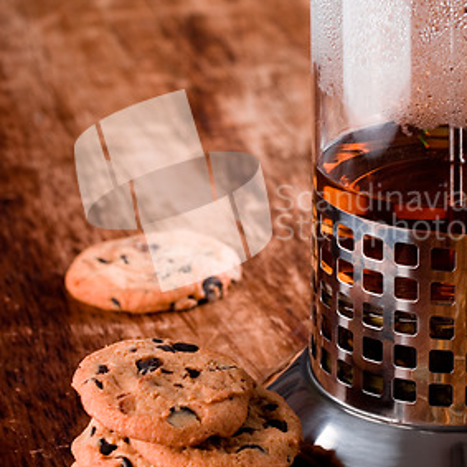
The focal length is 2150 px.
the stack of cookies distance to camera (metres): 0.65
